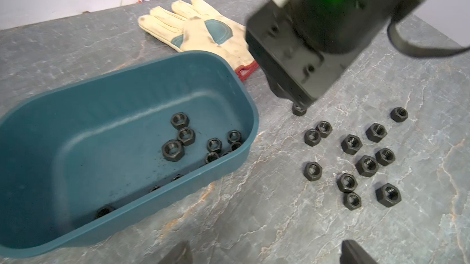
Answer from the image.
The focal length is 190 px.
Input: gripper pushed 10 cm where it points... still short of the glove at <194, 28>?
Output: yes
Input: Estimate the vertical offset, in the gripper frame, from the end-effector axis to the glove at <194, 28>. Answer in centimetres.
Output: up by 10.3 cm
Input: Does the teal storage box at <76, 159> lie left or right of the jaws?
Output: left
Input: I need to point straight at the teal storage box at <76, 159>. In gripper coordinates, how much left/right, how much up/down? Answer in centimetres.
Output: left by 23.4 cm, then down by 3.8 cm
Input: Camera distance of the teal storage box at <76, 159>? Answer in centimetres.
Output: 24.0 cm
